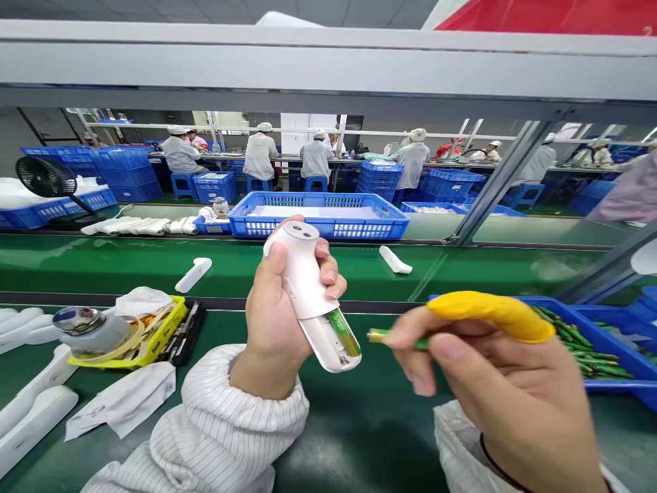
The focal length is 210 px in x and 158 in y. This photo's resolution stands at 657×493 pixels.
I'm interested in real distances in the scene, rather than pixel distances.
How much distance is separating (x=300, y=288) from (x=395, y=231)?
0.67 m

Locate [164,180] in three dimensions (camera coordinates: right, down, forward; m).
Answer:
(-2.737, -1.451, 3.267)

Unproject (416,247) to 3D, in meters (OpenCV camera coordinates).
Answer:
(0.316, 0.006, 0.830)

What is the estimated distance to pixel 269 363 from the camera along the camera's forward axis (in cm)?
14.0

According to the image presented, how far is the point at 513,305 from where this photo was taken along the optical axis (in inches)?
4.32

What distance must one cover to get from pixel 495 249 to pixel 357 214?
57.7cm

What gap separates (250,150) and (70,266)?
297.4 centimetres

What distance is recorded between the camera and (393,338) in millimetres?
119

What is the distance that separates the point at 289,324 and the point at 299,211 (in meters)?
0.94

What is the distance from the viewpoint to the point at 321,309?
0.15m

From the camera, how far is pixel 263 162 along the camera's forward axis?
3.00 meters

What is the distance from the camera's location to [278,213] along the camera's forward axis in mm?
1031

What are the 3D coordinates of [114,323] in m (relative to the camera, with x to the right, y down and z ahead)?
(-0.305, 0.146, 0.269)

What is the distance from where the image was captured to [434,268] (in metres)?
0.89

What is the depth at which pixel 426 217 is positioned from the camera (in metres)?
1.80

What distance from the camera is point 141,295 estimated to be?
0.34m

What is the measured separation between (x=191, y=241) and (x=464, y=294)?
33.65 inches
